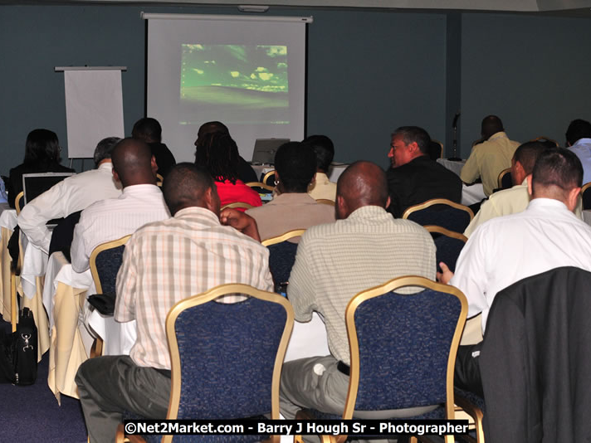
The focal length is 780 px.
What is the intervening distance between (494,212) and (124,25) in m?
7.85

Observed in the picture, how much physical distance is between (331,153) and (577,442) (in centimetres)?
360

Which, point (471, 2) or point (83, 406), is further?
point (471, 2)

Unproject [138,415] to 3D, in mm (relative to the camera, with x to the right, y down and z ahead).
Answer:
(-549, 676, 2739)

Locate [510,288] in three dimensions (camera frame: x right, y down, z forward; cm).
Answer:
(62, 19, 227)

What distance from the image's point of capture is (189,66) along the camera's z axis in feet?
35.8

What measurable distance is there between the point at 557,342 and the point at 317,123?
31.3 ft

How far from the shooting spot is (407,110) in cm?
1188

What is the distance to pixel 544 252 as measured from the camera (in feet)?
9.02

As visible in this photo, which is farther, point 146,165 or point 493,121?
point 493,121

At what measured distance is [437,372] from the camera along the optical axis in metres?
2.67

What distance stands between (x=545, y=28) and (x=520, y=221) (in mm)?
9871

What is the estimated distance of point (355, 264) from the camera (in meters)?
2.69

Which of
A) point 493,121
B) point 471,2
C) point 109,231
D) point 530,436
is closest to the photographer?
point 530,436

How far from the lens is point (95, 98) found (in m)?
10.6

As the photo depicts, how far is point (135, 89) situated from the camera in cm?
1095

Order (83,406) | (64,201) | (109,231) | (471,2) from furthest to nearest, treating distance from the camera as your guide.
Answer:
(471,2) > (64,201) > (109,231) > (83,406)

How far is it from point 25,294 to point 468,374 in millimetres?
2873

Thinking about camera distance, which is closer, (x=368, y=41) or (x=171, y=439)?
(x=171, y=439)

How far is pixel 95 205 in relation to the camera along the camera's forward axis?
3.68 m

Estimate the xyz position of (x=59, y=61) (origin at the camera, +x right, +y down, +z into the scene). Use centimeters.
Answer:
(-321, -217, 1068)

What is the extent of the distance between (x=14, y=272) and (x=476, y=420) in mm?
3362

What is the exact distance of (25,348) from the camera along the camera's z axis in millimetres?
4346
